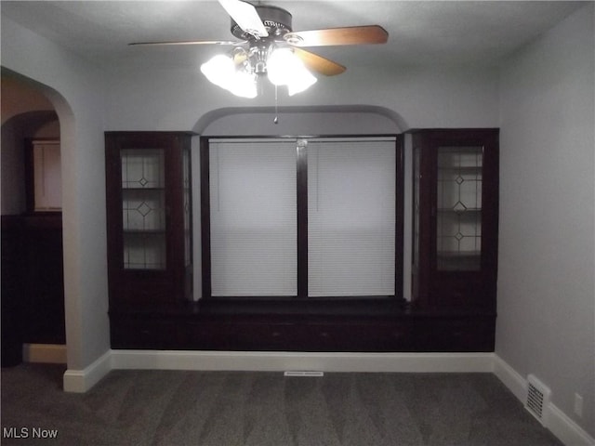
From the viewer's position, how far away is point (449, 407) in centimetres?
318

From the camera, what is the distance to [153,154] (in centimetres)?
388

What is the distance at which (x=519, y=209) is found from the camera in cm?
331

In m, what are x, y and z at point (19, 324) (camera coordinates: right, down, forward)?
(-2.58, 0.94, 4.00)

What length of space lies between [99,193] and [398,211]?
107 inches

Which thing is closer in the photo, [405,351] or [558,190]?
[558,190]

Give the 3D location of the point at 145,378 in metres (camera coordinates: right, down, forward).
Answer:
(-1.30, 1.33, 3.69)

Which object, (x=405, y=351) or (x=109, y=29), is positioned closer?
(x=109, y=29)

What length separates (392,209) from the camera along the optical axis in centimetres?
418

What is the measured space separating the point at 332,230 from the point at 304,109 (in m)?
1.18

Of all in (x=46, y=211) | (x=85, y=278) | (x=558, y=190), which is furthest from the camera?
(x=46, y=211)

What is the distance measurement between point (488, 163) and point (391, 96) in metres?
1.01

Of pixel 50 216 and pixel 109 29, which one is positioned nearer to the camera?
pixel 109 29

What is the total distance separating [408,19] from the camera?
2.67 meters

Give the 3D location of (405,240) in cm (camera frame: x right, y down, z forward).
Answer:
(104, 17, 416)

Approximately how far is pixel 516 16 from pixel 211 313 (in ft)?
10.5

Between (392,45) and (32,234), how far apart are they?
355 centimetres

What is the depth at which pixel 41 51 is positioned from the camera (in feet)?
9.70

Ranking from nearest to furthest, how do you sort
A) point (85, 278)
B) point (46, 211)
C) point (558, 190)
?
point (558, 190) < point (85, 278) < point (46, 211)

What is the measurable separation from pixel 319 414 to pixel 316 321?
882 mm

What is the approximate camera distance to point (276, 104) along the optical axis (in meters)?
3.78

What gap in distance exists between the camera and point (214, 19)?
2674 millimetres

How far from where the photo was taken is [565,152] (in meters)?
2.70
